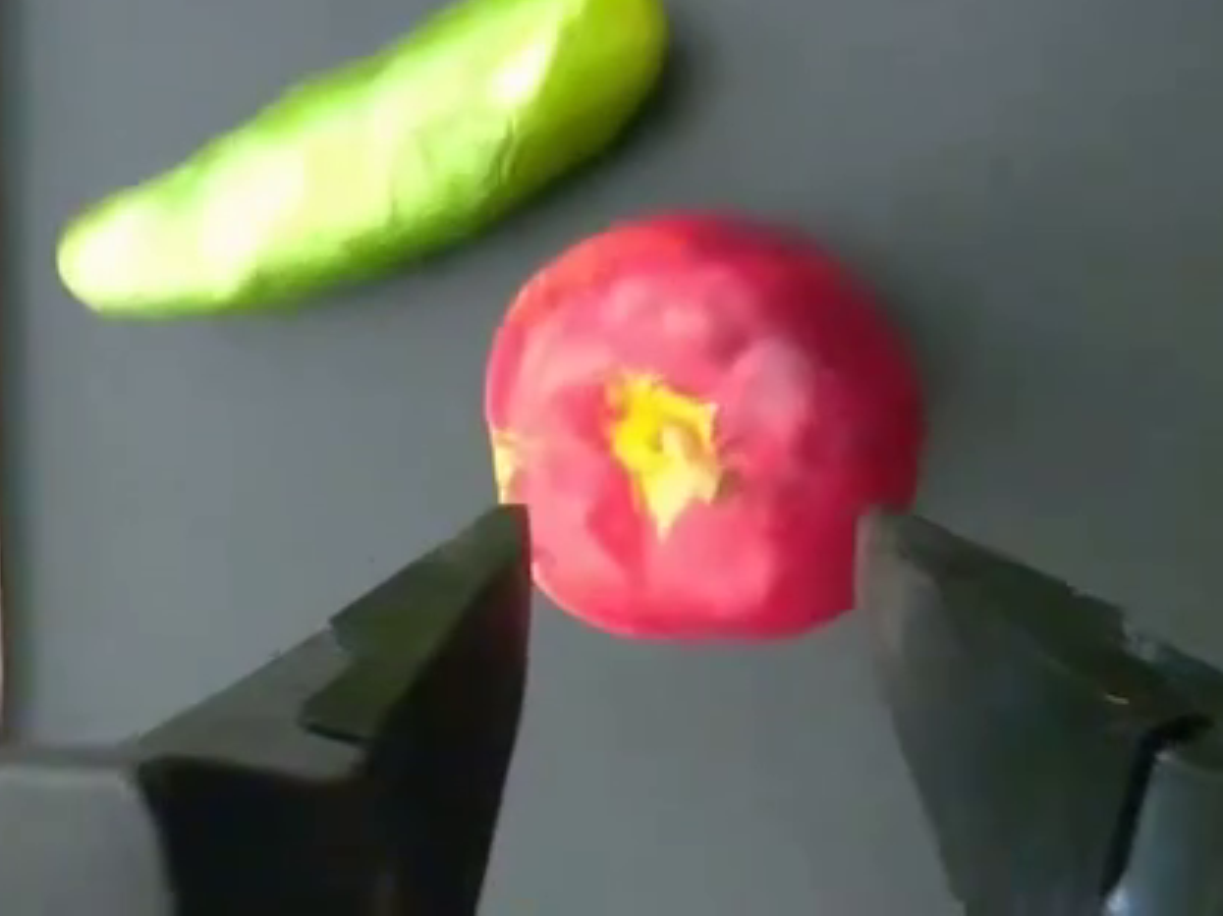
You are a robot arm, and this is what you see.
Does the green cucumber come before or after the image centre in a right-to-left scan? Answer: after
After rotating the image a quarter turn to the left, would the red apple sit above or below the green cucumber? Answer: above
